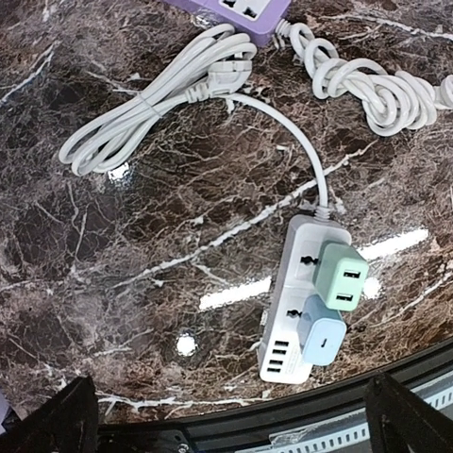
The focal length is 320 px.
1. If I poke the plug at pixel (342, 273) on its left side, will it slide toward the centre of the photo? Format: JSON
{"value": "no"}
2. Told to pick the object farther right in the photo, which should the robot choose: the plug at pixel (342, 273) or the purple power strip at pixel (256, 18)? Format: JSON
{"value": "the plug"}
